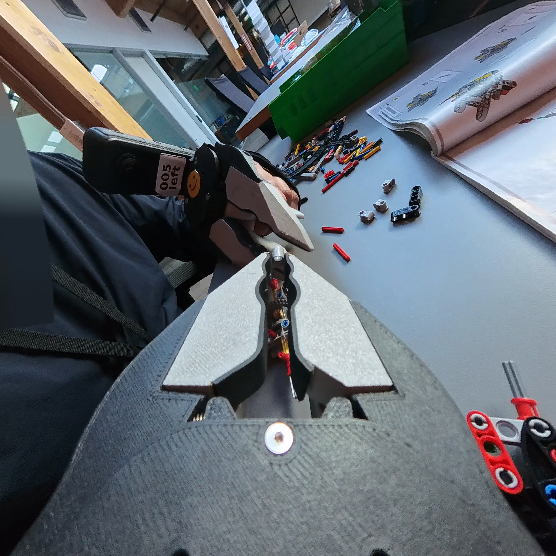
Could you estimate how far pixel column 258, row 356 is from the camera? 7.2 cm
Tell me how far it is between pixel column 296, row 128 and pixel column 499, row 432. 62.2 cm
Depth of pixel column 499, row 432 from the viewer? 9.0 cm
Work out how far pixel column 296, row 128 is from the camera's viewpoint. 55.3 cm
